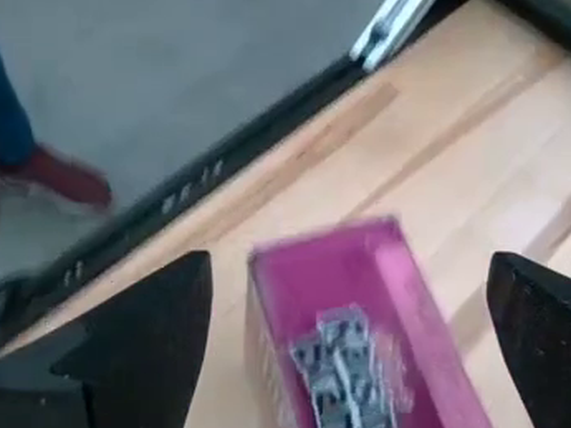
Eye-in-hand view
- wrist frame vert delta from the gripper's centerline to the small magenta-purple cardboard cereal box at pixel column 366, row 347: down: 0.016 metres
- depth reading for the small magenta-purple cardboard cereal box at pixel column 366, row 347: 0.113 metres
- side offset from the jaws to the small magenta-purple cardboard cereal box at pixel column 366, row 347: right: 0.003 metres
